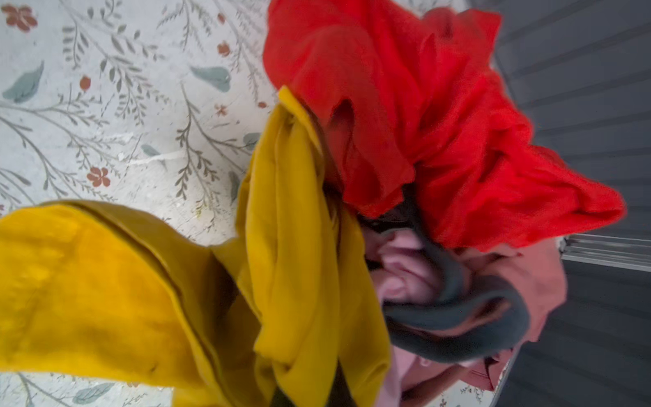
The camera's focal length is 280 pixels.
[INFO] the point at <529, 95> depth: 47.0 centimetres
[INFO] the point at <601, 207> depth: 16.4 centimetres
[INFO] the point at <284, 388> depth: 6.7 centimetres
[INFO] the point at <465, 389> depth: 39.9 centimetres
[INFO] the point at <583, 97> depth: 42.7 centimetres
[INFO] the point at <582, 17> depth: 36.8 centimetres
